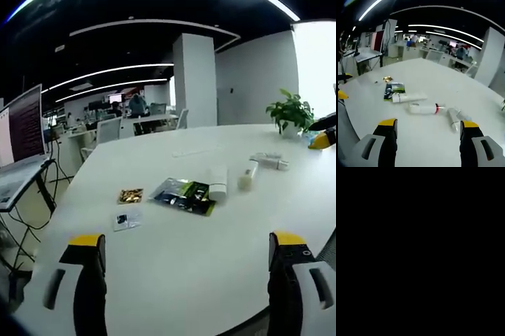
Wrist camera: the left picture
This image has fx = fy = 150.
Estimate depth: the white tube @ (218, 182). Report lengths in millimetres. 340 millimetres
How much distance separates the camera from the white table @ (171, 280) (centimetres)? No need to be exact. 17 centimetres
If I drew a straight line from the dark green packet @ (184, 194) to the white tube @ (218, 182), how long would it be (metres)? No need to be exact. 0.09 metres
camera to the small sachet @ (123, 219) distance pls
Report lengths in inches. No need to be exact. 12 inches
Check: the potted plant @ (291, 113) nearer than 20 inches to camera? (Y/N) N
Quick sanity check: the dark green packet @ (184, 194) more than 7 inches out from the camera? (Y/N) Y
